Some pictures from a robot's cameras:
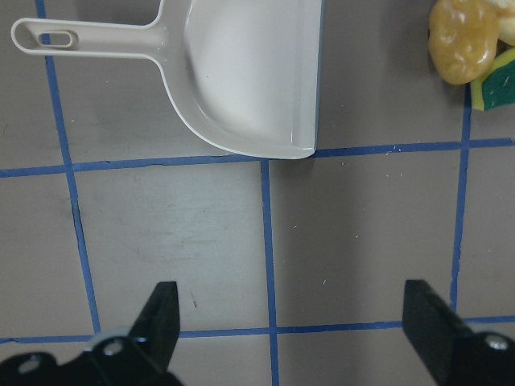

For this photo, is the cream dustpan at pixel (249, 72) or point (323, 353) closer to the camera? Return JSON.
{"answer": "cream dustpan at pixel (249, 72)"}
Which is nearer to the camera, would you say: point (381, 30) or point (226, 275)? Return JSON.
{"answer": "point (381, 30)"}
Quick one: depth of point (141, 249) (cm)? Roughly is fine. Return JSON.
{"answer_cm": 49}
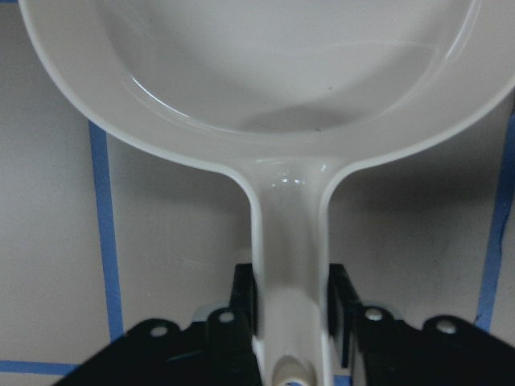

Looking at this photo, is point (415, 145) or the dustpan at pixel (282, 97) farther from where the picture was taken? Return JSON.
{"answer": "dustpan at pixel (282, 97)"}
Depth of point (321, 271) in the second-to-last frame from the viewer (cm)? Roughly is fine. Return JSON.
{"answer_cm": 49}
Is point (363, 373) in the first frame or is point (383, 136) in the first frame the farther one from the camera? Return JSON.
{"answer": "point (363, 373) in the first frame"}
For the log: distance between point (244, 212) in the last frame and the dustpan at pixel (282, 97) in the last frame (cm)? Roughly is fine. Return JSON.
{"answer_cm": 7}
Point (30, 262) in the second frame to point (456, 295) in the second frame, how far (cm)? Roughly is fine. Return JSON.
{"answer_cm": 27}
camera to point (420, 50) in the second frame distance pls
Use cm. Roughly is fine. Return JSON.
{"answer_cm": 20}
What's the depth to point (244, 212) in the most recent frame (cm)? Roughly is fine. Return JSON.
{"answer_cm": 23}
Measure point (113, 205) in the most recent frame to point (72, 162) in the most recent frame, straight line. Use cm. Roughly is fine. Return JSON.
{"answer_cm": 3}
